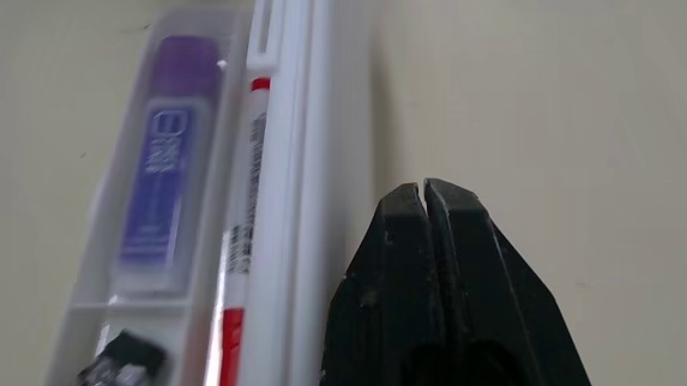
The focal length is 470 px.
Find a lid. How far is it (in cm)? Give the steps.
Pixel: (185, 71)
Edge pixels: (155, 63), (219, 70)
Size in pixels = √((219 - 155)² + (70 - 63)²) = 64 px
Real size ≈ 2.7 cm
Distance from the camera = focal length · real size / size in pixels = 470 · 2.7 / 64 = 19.8 cm
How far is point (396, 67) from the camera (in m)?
0.245
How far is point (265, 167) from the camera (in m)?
0.090
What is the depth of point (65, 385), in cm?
15.6
